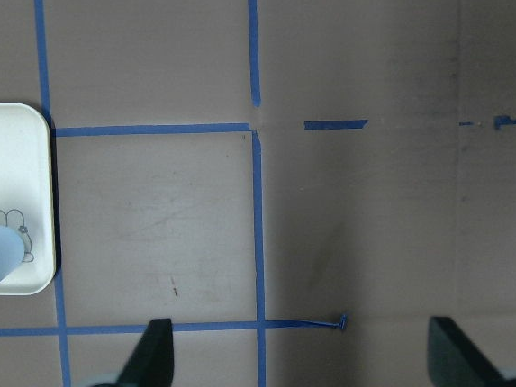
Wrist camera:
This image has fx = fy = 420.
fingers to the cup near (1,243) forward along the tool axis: 28 centimetres
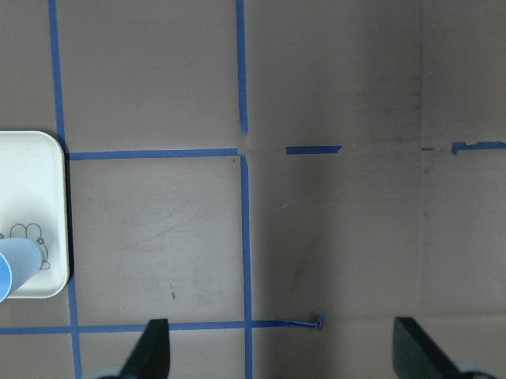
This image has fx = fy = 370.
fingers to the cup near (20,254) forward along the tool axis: 28 centimetres
